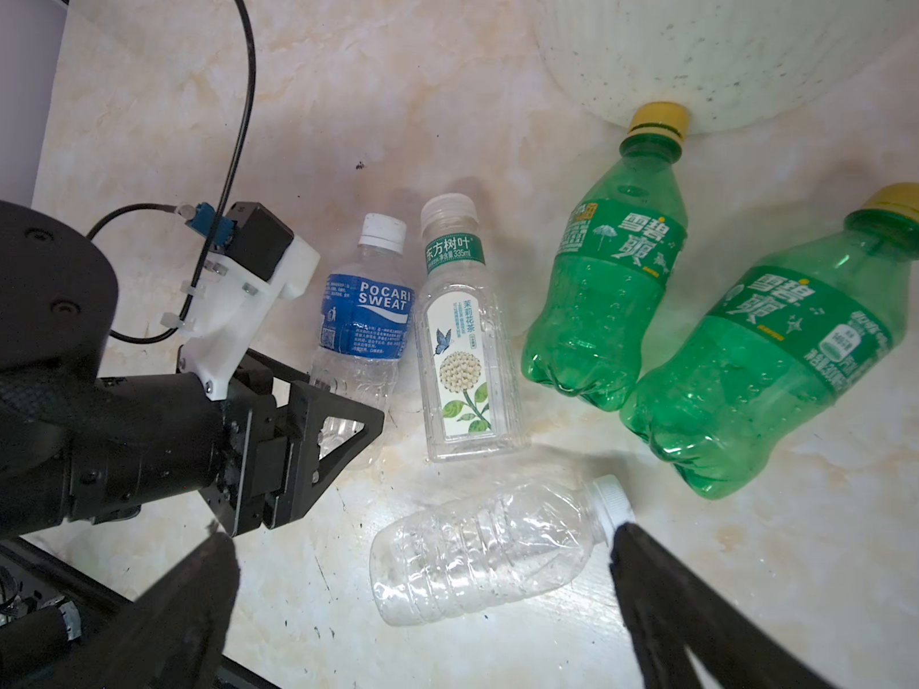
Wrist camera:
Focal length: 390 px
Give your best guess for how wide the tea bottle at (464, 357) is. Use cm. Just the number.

5.3

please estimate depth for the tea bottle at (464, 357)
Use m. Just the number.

0.221

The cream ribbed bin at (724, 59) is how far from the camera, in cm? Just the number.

18.0

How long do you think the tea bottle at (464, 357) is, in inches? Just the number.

6.3

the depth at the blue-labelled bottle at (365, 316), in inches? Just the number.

9.6

